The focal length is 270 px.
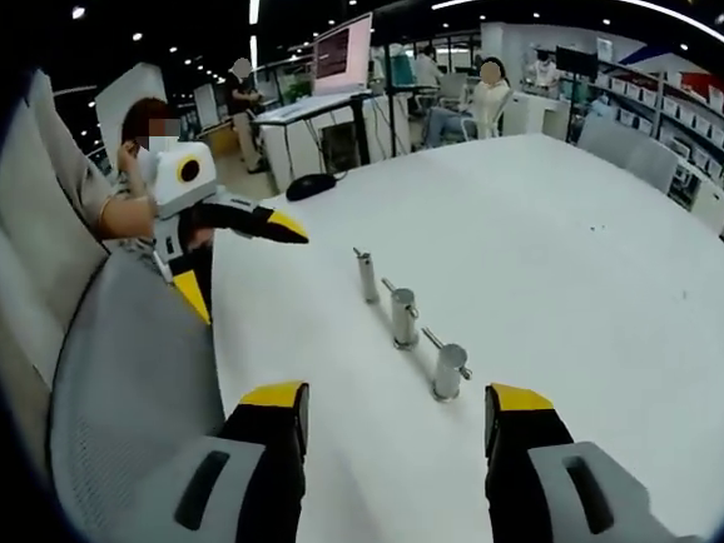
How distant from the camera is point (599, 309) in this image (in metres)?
0.219

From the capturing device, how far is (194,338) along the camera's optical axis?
28.9cm

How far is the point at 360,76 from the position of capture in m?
0.573

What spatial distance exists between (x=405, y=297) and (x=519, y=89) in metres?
5.610

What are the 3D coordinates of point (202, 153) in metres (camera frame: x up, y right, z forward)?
(0.114, -0.160, 0.207)

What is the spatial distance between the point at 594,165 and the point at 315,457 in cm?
97.9

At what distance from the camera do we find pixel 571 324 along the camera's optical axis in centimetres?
21.8

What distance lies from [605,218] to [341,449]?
0.571 metres

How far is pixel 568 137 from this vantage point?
8.548 ft

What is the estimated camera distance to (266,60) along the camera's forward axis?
385.1 centimetres

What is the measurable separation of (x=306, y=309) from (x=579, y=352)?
306 mm

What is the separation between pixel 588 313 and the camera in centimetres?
22.1

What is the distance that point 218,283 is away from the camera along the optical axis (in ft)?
1.214

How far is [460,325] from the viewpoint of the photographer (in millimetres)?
252

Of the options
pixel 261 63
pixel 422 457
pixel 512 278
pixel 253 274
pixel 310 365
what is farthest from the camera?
pixel 261 63

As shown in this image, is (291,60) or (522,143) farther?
(291,60)

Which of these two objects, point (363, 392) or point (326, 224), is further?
point (326, 224)

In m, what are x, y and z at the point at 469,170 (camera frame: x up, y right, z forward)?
(0.228, 0.236, 0.531)

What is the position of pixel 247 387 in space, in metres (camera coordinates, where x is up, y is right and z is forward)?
(-0.117, -0.119, 0.234)

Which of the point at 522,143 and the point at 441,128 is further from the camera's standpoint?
the point at 441,128

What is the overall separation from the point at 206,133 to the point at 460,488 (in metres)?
5.873

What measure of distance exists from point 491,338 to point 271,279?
0.285 m

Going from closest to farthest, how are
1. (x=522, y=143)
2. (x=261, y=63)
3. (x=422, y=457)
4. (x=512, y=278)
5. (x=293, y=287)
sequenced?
(x=422, y=457), (x=512, y=278), (x=293, y=287), (x=522, y=143), (x=261, y=63)
